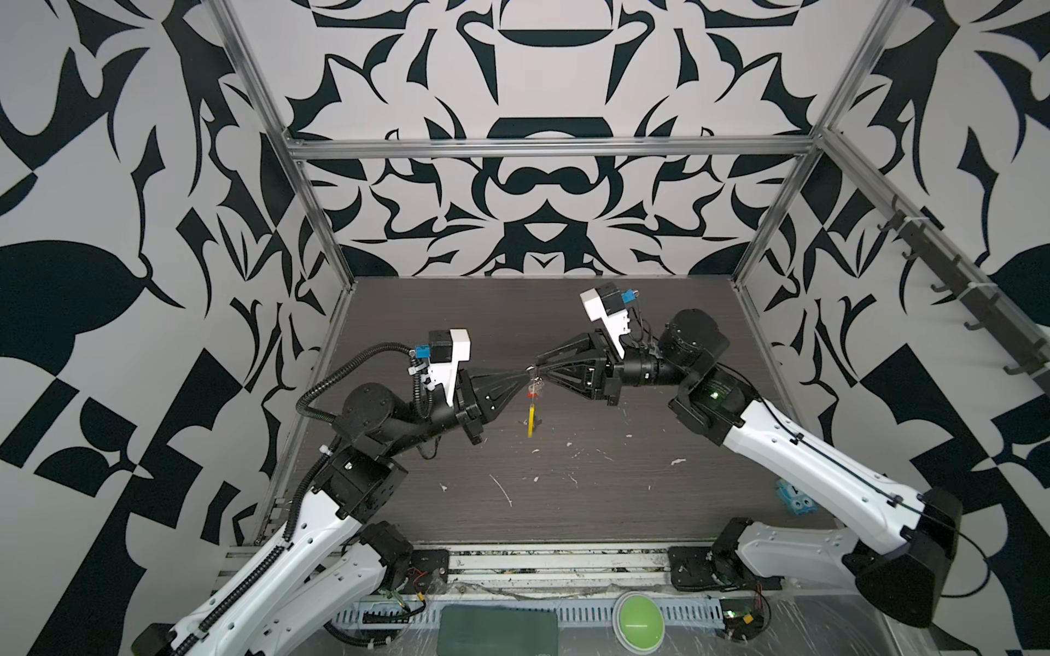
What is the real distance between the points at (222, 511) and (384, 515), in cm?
47.0
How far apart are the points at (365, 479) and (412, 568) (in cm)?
37.2
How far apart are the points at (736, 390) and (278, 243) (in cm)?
96.9
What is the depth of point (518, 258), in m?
1.220
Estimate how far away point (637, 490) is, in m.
0.855
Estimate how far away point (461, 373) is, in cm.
53.9
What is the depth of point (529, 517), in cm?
82.2
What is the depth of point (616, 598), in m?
0.724
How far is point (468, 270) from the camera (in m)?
1.249
